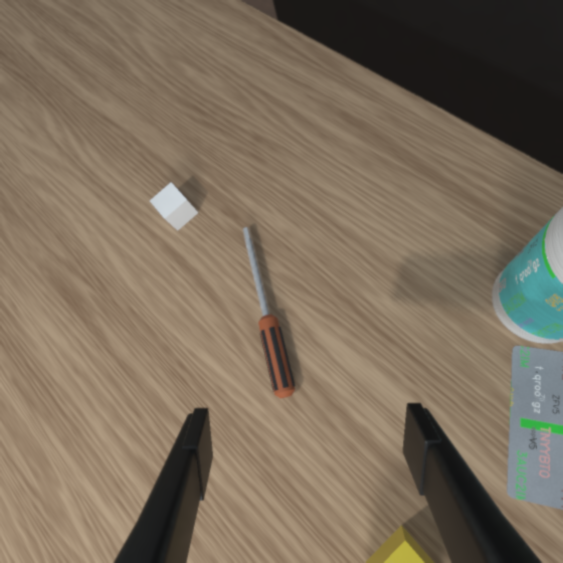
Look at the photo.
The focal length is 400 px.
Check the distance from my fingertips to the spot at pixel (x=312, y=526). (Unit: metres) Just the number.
0.145

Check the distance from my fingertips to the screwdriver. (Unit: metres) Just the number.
0.134

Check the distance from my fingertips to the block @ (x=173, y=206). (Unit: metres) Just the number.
0.220

